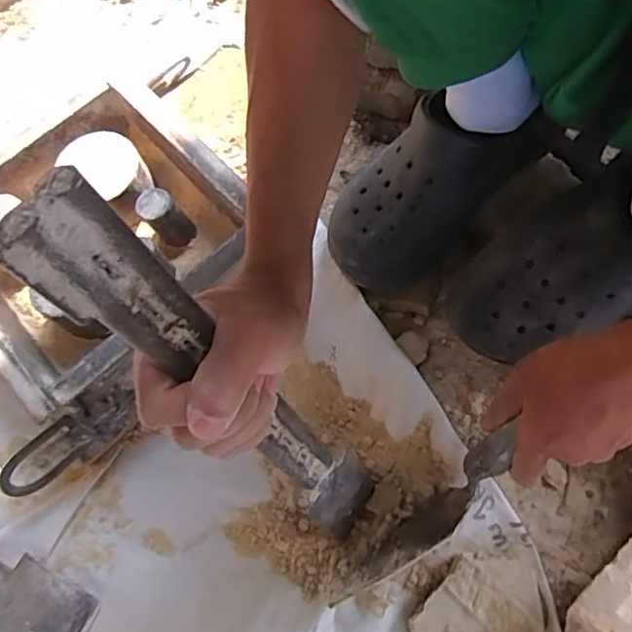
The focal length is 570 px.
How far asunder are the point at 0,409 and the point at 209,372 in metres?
0.392

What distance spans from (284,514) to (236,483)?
52 mm

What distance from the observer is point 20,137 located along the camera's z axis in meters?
0.675

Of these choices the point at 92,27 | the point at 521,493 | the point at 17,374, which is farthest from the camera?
the point at 92,27

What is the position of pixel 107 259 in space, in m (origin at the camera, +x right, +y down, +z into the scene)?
(-0.075, -0.021, 0.207)

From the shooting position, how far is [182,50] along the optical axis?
0.702m

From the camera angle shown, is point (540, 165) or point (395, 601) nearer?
point (395, 601)

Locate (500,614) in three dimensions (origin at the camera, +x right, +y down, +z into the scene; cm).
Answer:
(13.9, 22.1, 45.5)

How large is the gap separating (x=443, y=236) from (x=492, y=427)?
0.581 feet

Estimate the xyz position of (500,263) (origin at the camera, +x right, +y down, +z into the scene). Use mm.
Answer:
(155, -46, 477)

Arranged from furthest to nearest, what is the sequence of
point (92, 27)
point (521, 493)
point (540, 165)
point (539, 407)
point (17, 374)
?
point (92, 27) → point (540, 165) → point (521, 493) → point (17, 374) → point (539, 407)

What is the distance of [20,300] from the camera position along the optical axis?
533mm

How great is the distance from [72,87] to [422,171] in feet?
1.559

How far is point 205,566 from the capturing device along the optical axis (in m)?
0.507

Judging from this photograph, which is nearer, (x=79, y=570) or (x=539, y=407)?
(x=539, y=407)

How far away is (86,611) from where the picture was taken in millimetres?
498

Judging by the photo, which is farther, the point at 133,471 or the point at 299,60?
the point at 133,471

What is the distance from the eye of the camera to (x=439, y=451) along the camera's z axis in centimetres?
50.1

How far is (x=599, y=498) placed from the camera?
48.8cm

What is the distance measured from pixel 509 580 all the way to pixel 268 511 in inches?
7.80

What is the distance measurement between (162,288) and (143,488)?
356mm

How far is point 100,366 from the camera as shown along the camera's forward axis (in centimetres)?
44.6

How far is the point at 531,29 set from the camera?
0.304 meters
